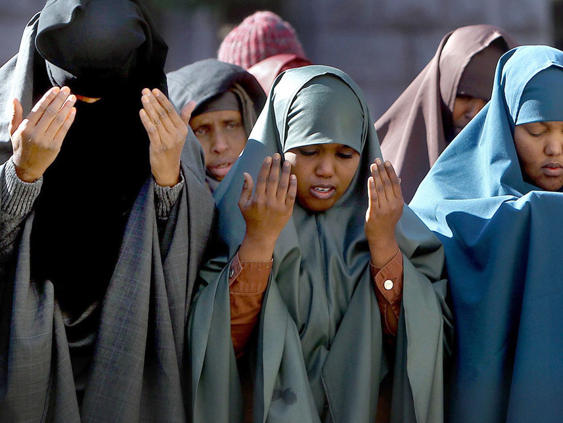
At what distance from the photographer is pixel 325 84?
4868mm

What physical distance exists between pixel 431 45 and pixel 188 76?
8117 millimetres

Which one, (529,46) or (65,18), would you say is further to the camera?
(529,46)

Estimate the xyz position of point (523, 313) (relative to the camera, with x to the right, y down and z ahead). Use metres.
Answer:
(0.63, 0.27, 4.58)

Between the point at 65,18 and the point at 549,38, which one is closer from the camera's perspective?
the point at 65,18

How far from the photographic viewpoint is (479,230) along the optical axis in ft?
16.0

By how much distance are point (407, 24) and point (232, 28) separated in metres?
3.28

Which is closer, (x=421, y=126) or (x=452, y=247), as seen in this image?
(x=452, y=247)

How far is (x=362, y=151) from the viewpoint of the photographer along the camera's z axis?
198 inches

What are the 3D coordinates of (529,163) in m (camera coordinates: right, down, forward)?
(0.72, -0.14, 5.14)

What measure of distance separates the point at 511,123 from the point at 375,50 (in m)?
9.20

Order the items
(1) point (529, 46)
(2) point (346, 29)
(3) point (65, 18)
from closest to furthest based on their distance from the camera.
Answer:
(3) point (65, 18) → (1) point (529, 46) → (2) point (346, 29)

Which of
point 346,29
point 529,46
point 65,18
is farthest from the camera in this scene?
point 346,29

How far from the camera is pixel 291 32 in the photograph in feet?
26.3

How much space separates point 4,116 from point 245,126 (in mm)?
2005

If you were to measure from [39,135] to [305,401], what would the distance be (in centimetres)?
96

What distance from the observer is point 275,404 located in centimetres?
442

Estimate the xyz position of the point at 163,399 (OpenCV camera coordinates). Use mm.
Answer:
(-295, 468, 4412)

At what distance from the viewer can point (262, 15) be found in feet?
26.4

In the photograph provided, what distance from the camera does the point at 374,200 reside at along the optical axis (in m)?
4.54

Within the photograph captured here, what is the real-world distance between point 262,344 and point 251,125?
80.5 inches

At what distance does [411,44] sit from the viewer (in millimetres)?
14420

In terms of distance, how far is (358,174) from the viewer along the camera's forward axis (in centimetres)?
500
